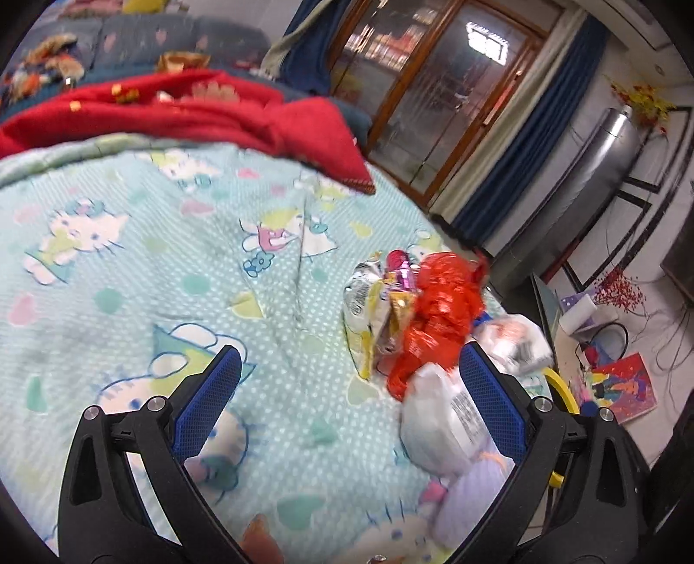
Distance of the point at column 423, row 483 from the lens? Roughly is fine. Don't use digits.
Fourteen centimetres
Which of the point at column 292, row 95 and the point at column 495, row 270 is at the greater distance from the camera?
The point at column 495, row 270
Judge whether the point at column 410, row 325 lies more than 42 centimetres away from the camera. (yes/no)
No
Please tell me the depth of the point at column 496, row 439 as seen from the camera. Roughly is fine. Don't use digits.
Seven centimetres
